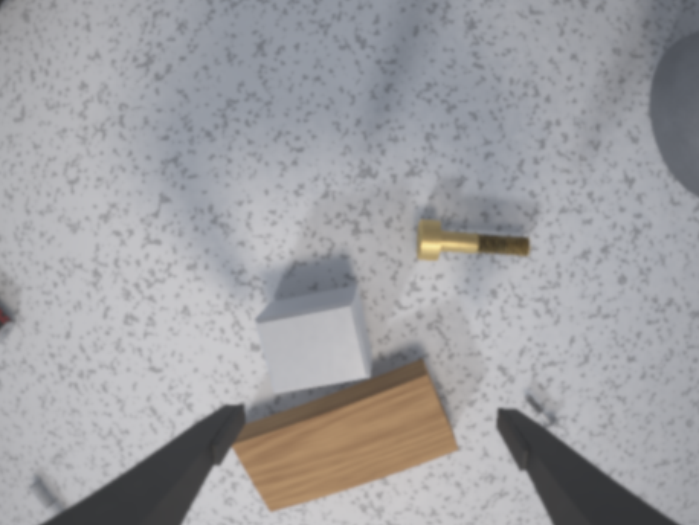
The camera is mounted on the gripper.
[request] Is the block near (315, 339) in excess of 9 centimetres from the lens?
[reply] Yes
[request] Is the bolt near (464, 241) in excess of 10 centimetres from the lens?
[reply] Yes
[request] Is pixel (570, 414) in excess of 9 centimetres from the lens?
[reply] Yes
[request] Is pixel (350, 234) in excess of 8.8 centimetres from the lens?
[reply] Yes
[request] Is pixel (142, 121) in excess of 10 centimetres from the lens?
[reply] Yes
